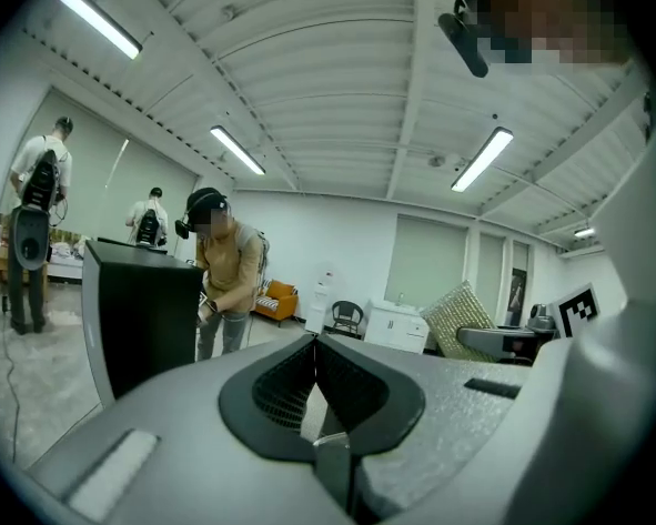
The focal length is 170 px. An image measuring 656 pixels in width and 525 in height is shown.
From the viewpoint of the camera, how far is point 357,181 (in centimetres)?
304.7

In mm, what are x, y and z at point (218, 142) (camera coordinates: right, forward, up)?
(-2014, 2293, 2222)

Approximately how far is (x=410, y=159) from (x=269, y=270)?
3411mm

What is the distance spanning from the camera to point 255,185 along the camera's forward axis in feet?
12.442

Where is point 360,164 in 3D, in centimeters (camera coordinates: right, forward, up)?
(55.0, 249.6, 160.6)

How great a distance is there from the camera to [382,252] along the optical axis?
323.0 cm

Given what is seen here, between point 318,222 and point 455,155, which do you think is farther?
point 318,222

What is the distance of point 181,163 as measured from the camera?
95.07 inches

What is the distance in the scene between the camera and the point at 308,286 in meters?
3.426

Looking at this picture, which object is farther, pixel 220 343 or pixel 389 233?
pixel 389 233

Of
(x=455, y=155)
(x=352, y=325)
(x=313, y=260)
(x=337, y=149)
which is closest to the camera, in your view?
(x=455, y=155)

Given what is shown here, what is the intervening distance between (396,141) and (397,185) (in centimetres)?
115.2

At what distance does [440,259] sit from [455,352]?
11.469 feet

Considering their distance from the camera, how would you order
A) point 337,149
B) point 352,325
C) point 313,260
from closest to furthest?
point 337,149 → point 352,325 → point 313,260

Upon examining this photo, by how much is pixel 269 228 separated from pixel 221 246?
3.045 m

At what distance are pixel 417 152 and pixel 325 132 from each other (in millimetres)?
1300

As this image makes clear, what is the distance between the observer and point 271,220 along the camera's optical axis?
146.27 inches

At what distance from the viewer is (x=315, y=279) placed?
341.2 centimetres

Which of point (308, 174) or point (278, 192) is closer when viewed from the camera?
point (308, 174)

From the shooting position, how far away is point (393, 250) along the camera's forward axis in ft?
10.501

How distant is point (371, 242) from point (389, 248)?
0.367 metres

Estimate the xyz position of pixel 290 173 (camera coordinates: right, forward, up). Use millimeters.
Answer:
(-740, 3027, 1777)

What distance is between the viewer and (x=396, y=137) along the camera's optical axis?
68.02 inches
